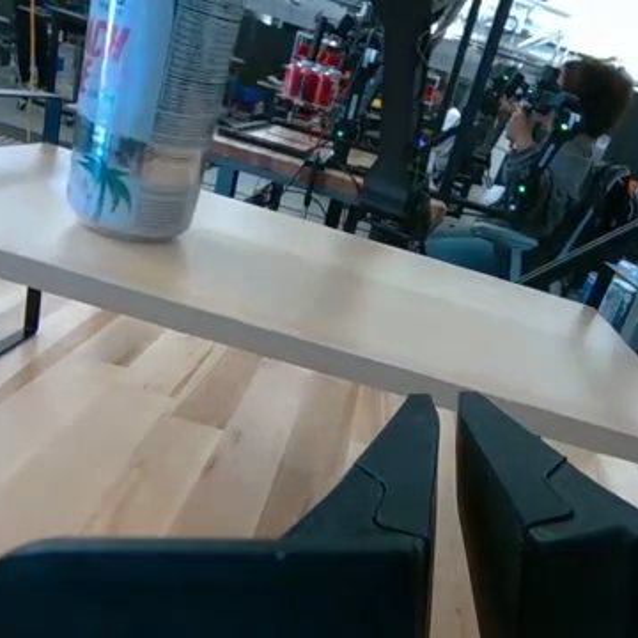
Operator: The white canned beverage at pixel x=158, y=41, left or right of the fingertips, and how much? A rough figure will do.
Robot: left: 10 centimeters
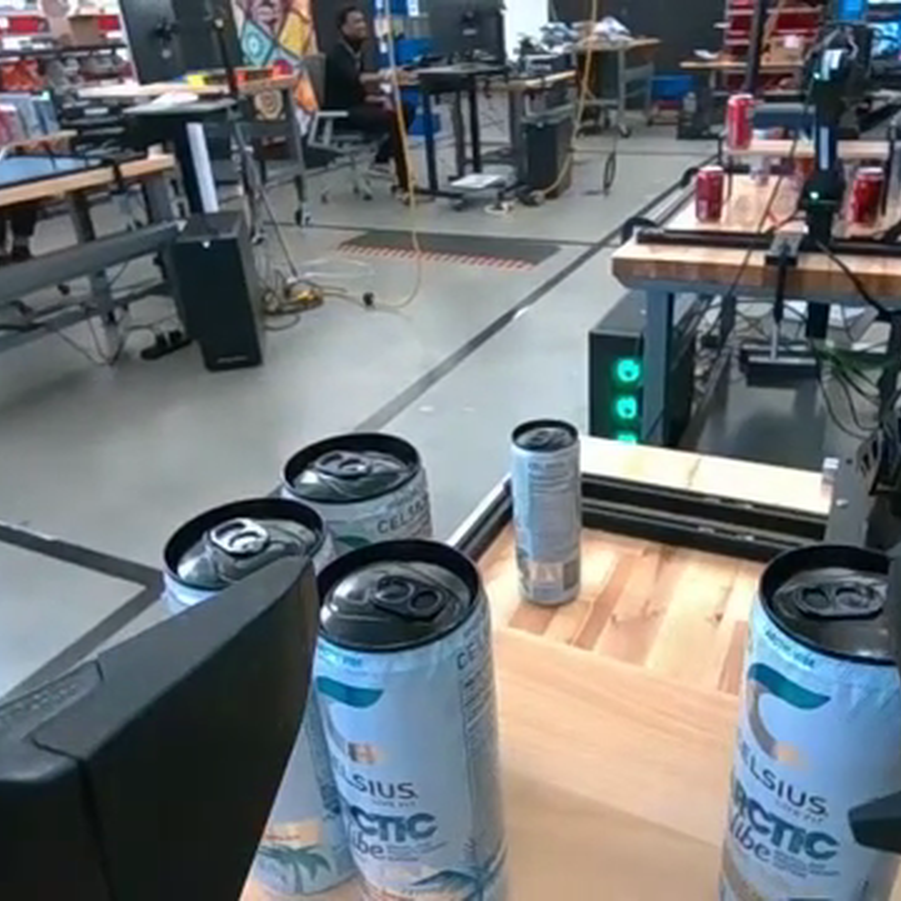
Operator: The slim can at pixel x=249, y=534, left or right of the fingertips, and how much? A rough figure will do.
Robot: left: 11 centimeters
